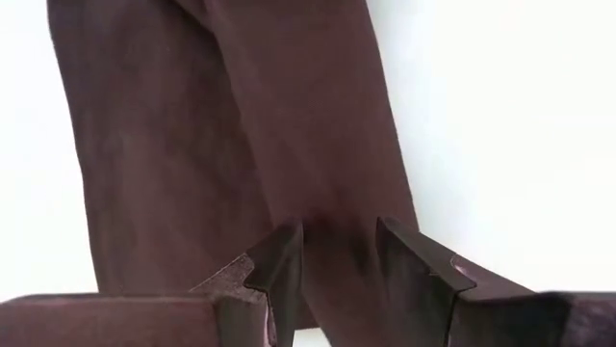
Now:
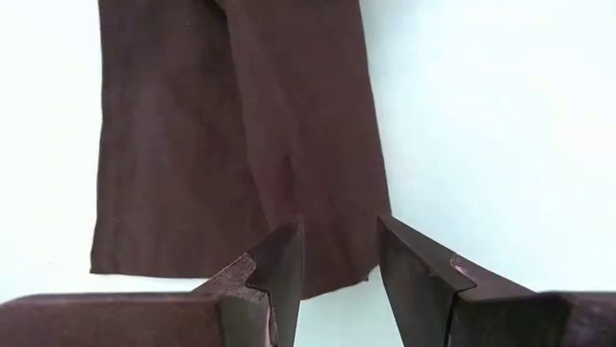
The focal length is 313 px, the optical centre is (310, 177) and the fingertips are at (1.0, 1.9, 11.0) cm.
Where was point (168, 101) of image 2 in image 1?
[158, 147]
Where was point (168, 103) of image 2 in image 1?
[159, 149]
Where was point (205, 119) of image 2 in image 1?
[205, 162]
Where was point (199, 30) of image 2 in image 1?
[182, 55]
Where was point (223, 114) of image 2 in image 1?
[225, 154]
